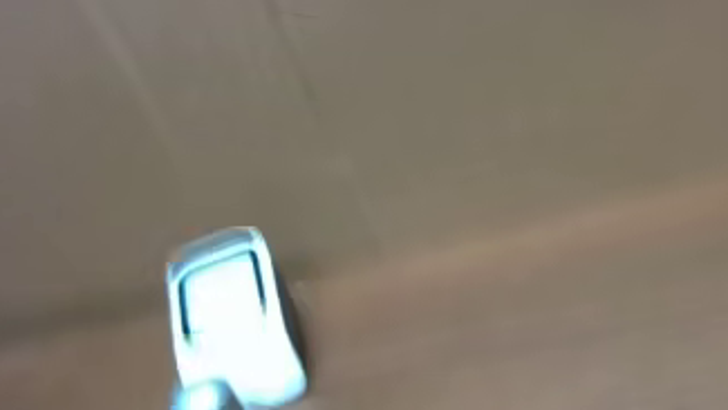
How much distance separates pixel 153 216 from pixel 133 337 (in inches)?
5.19

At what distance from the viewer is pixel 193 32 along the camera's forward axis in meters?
0.617

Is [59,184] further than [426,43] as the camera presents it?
Yes

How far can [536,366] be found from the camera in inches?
20.40

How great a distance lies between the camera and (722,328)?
0.479m

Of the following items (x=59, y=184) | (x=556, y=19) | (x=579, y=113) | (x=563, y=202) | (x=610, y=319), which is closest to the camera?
(x=610, y=319)

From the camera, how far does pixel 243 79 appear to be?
634 mm

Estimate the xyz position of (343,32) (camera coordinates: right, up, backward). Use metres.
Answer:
(-0.013, 0.137, -0.602)

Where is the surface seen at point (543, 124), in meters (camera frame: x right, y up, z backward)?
(0.157, 0.070, -0.623)

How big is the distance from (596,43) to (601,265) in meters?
0.180

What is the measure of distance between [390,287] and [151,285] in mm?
262

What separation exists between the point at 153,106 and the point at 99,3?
9.0cm

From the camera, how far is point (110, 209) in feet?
2.371

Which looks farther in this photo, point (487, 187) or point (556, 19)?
point (487, 187)

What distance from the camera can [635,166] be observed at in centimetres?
63.6

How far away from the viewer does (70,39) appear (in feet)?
2.075

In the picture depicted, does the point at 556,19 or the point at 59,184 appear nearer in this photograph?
the point at 556,19

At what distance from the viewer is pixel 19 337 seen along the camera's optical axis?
0.829 m

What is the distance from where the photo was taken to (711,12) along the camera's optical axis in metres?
0.556

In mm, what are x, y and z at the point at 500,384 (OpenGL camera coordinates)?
(101, -132, -517)

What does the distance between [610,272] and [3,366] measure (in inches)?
24.83

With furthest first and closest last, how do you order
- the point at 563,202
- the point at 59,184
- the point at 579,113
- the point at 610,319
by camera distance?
the point at 59,184
the point at 563,202
the point at 579,113
the point at 610,319

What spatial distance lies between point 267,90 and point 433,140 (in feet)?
0.480
